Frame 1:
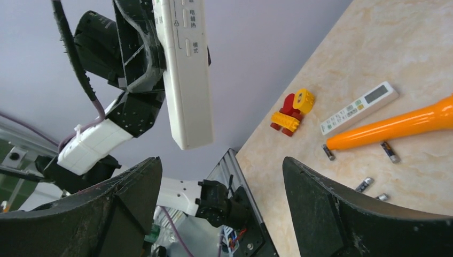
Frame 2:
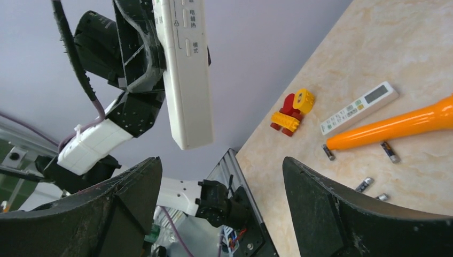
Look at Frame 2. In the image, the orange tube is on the right.
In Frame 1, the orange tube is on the right.
